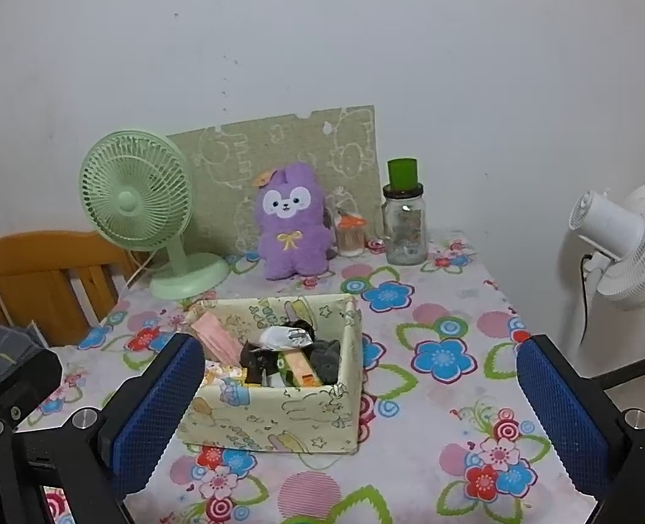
Given the surface at <530, 474> and the surface at <62, 172>, the farther one from the lens is the surface at <62, 172>.
Given the surface at <164, 510> and the surface at <162, 209>, the farther one from the lens is the surface at <162, 209>.
Given the surface at <315, 298> and the surface at <274, 11>, the farther one from the lens is the surface at <274, 11>.
The scene depth at the surface at <565, 254> is 79.9 cm.
